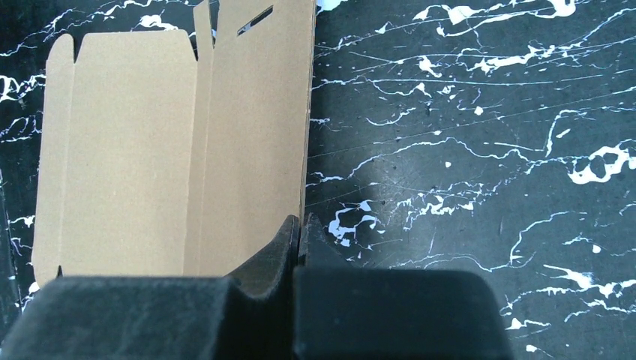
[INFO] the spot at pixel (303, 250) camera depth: 10.1 cm
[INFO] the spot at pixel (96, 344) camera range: 2.9 cm
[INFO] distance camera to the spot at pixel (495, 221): 25.5 cm
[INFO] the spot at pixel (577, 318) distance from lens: 24.5 cm
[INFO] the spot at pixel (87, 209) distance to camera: 29.7 cm
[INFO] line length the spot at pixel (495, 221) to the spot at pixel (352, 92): 15.4 cm
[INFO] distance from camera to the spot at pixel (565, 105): 24.9 cm
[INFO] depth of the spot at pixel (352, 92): 27.1 cm
